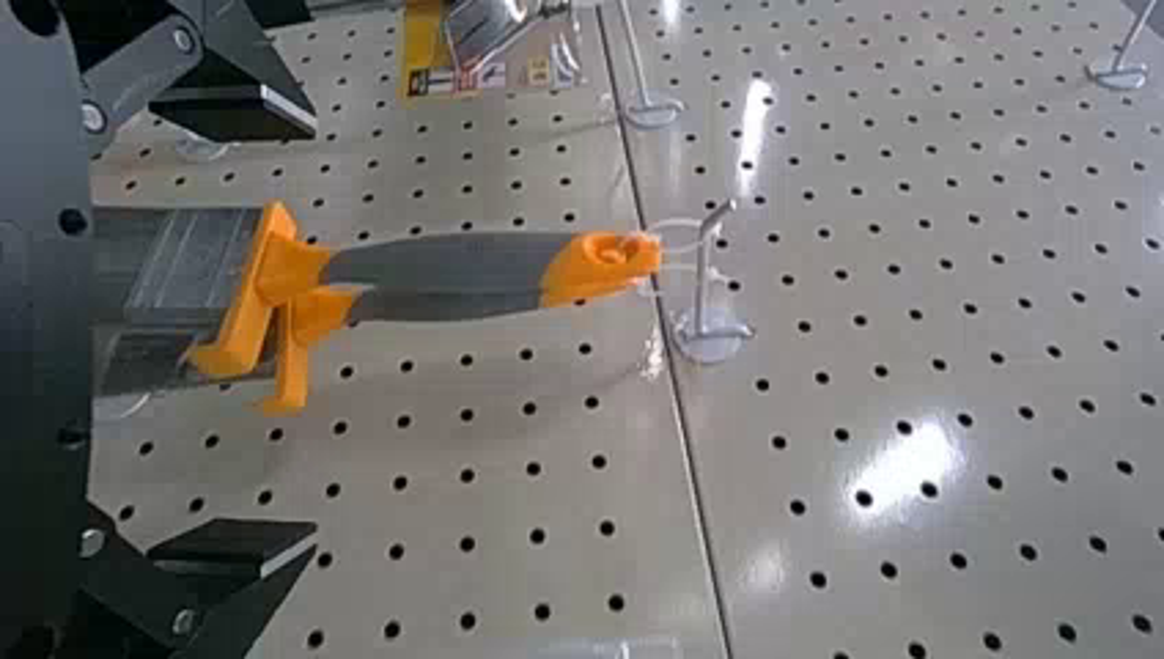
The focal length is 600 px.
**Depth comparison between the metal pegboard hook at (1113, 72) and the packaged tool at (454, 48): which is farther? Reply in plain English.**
It would be the metal pegboard hook.

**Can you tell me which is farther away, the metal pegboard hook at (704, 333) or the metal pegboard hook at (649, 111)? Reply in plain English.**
That would be the metal pegboard hook at (649, 111).

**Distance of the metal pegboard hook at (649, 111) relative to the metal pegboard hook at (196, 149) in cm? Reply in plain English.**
Best guess: 29 cm.

